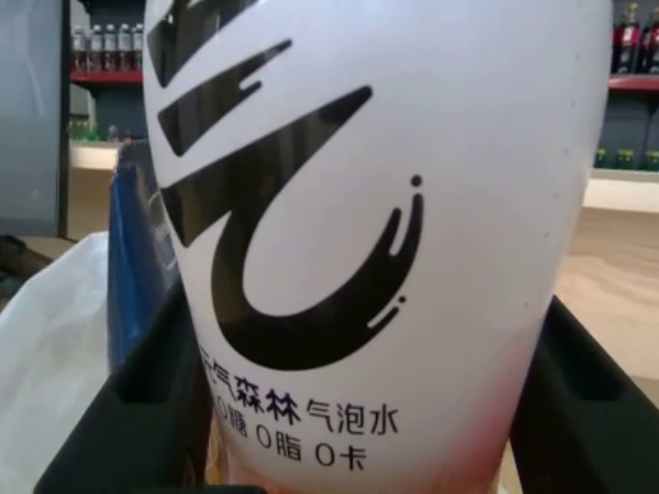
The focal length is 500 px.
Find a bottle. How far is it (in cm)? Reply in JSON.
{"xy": [362, 228], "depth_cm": 6.0}
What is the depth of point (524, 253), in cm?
6.6
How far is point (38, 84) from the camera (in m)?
0.426
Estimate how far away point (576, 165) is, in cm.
6.4
